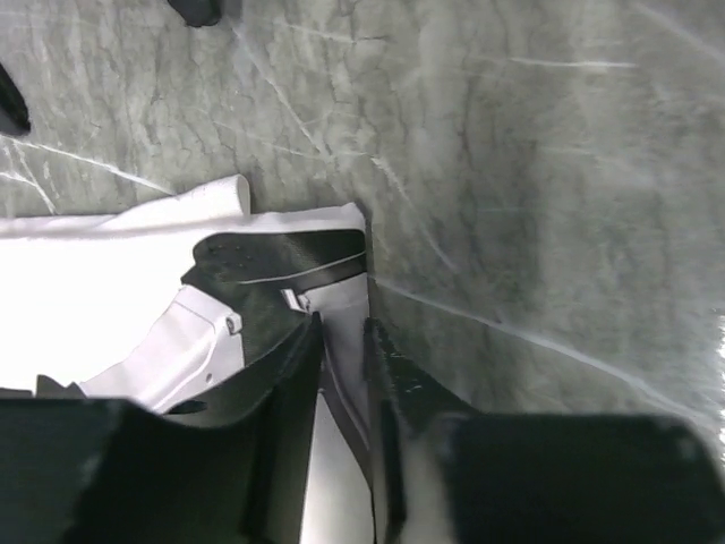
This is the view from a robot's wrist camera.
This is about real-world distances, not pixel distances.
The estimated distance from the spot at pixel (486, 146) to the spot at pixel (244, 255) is 86 millimetres.
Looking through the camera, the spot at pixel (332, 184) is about 156 millimetres away.
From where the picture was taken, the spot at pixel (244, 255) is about 152 millimetres away.
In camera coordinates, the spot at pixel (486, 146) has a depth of 131 millimetres.
